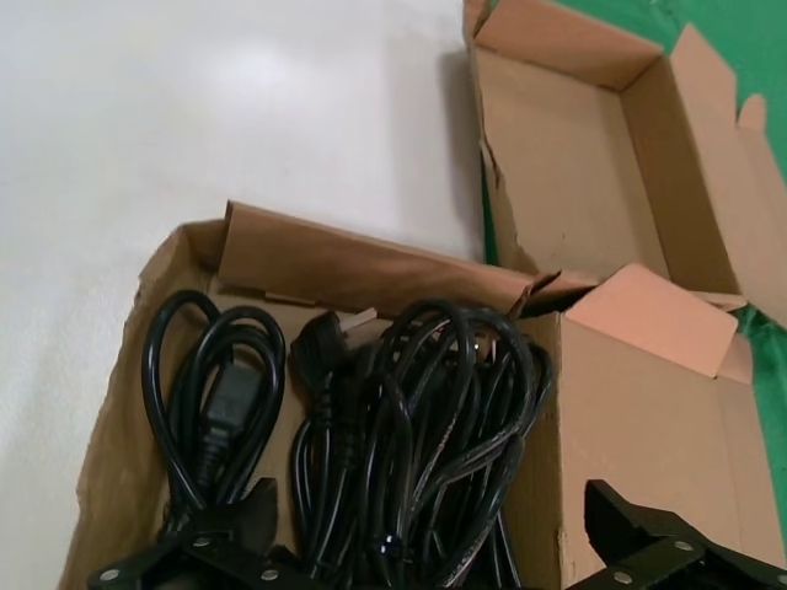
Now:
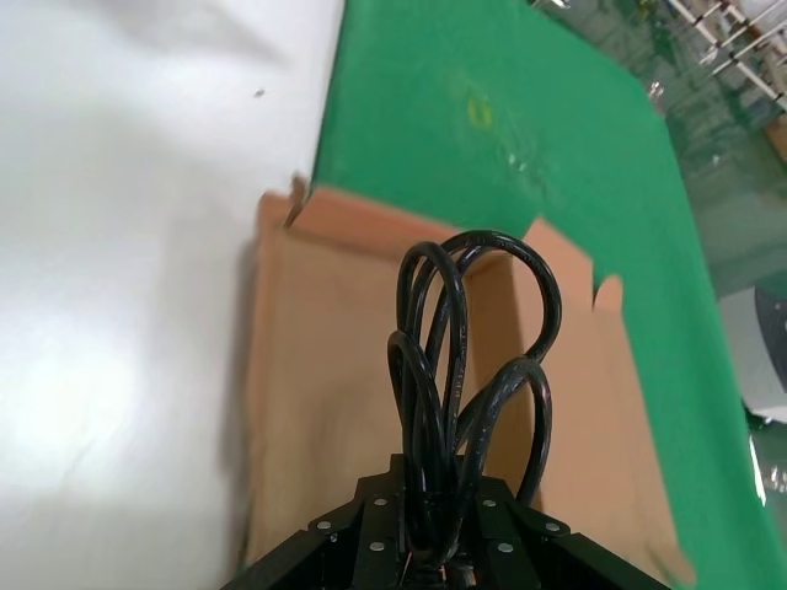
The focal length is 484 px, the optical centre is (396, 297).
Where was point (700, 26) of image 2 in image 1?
out of view
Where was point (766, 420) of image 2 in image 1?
out of view
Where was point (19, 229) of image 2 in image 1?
[282, 40]
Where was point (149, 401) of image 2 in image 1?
[397, 165]
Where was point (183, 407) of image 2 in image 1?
[422, 171]
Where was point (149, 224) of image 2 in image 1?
[367, 39]
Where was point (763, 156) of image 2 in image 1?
out of view
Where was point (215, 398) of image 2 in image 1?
[443, 167]
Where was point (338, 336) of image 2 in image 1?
[525, 127]
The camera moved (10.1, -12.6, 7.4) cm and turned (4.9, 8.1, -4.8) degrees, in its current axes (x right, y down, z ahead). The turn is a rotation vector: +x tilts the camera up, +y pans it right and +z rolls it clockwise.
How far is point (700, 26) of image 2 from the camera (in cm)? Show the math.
In image 1: out of view, so can't triangulate
Depth by eye ≈ 373.9 cm
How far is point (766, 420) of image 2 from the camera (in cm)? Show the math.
In image 1: out of view, so can't triangulate
Depth by eye ≈ 203.6 cm
